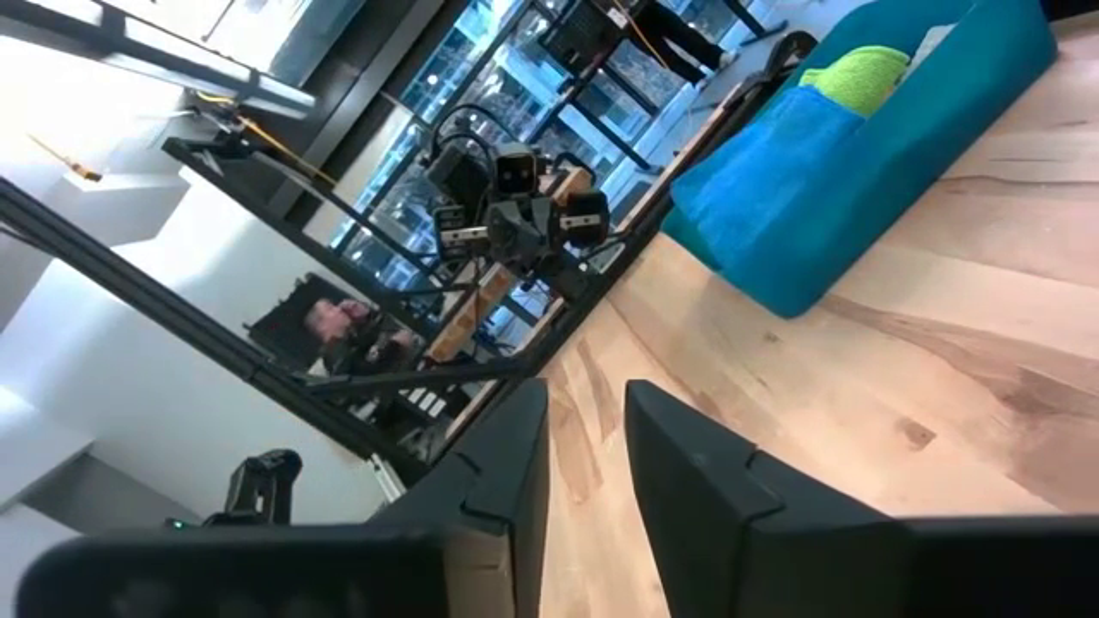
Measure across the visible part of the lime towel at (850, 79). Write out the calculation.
True size ≈ 4.4 cm
Edge pixels: (839, 102), (867, 47)
Size in pixels = √((867 - 839)² + (102 - 47)²) = 62 px
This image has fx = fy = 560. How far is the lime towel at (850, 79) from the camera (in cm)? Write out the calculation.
Distance from the camera = focal length × true size / size in pixels = 560 × 4.4 / 62 = 39.7 cm
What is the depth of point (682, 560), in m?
0.079
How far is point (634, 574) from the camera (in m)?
0.357
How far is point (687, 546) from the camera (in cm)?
7.7
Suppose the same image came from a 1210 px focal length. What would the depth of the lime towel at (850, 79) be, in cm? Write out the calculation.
Distance from the camera = focal length × true size / size in pixels = 1210 × 4.4 / 62 = 85.9 cm
